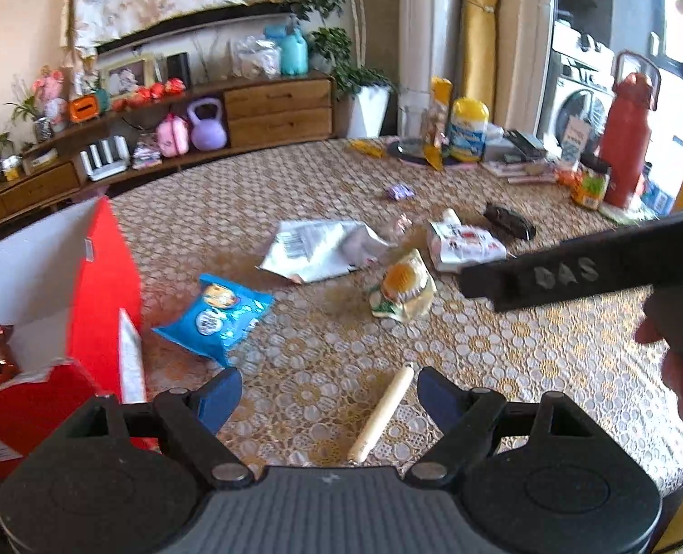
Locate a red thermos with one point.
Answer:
(626, 139)

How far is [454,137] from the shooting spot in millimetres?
526

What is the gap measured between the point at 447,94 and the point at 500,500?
53.3 cm

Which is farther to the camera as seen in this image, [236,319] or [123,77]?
[123,77]

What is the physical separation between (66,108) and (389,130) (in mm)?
1876

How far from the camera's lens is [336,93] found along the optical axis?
1.479m

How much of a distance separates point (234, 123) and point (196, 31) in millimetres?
645

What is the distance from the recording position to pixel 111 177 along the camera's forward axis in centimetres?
141.9

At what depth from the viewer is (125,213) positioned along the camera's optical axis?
0.440 metres

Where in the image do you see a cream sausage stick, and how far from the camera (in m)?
(382, 415), 0.206 m

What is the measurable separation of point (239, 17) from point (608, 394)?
1.917 metres

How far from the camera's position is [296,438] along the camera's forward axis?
0.204 m

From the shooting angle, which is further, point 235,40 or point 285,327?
point 235,40

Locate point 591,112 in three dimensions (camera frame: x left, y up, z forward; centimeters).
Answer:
(-154.0, 102.9, 147.4)

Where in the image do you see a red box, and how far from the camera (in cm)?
(98, 297), 18.4 cm

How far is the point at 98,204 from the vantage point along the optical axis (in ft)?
0.832

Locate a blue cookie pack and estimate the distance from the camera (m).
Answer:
[216,318], 0.242 m

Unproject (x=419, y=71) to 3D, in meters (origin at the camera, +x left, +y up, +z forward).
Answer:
(-0.398, 1.038, 1.458)

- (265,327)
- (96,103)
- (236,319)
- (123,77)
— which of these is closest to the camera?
(236,319)

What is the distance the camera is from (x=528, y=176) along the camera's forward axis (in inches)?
20.28

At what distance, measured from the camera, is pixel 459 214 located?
417mm
